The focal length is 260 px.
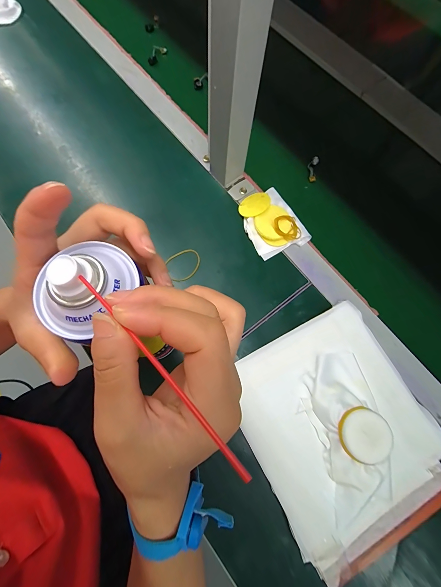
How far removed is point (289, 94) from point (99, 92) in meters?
0.664

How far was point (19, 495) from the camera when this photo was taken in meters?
0.232

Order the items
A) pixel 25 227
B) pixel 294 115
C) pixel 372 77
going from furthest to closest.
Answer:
pixel 294 115
pixel 372 77
pixel 25 227

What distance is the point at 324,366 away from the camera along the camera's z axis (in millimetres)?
329

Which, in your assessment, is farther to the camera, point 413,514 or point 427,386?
point 427,386

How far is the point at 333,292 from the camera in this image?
0.376m

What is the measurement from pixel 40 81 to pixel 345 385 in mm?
725

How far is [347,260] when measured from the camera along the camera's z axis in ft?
1.547

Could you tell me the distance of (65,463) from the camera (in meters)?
0.317

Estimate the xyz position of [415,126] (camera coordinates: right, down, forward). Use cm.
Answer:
(36.2, -31.0, 49.2)

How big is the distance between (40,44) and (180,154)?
1.275 ft

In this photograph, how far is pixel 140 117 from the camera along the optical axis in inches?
18.54

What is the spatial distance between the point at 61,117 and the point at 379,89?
23.48 inches

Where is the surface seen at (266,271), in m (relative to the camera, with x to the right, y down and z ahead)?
(0.067, -0.032, 0.383)

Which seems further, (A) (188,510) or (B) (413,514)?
(B) (413,514)

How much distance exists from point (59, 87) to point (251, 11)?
433 millimetres

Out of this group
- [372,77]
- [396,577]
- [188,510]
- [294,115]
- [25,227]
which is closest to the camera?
[25,227]

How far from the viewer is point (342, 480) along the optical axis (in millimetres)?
291

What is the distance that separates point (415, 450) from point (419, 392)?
68 mm

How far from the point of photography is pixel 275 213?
1.275 feet

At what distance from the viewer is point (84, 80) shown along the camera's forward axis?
1.619ft

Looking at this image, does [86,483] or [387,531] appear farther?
[86,483]

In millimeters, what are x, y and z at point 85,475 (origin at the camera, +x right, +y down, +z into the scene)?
(-168, 226, 328)
